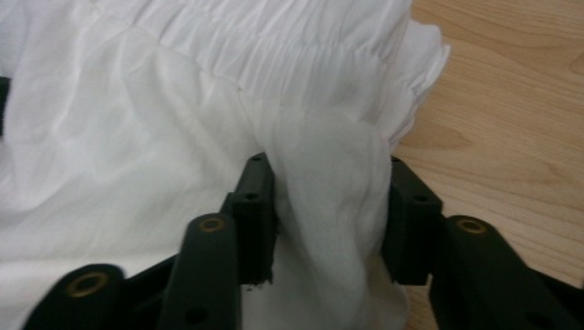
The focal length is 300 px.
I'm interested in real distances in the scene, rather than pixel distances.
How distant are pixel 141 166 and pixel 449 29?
0.15 m

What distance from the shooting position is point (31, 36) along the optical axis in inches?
5.85

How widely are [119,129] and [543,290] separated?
5.29 inches

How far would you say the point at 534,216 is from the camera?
0.11 meters

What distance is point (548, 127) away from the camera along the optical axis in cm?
12.1

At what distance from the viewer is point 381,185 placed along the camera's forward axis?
8.6 cm

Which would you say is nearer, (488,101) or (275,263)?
(275,263)

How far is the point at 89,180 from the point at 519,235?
153 millimetres

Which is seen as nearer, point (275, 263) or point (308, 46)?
point (275, 263)

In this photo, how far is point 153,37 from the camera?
5.70 inches

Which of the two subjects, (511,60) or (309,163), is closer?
(309,163)

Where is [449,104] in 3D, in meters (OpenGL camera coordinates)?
(0.067, 0.026, -0.128)

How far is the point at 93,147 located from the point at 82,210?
1.13 inches

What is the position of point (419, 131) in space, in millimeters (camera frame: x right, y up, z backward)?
(51, 13, -121)

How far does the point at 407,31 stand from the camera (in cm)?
12.8

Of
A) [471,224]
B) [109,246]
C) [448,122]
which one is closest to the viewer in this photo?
[471,224]

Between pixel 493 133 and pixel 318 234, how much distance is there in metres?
0.09

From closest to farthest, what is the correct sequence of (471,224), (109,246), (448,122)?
(471,224)
(109,246)
(448,122)

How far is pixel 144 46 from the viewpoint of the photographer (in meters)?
0.14

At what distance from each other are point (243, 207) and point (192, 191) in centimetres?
3.3

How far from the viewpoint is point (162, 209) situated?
0.318 feet

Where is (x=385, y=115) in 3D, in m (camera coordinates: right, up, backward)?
(0.033, 0.018, -0.106)

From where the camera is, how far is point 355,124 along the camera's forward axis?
0.10 meters
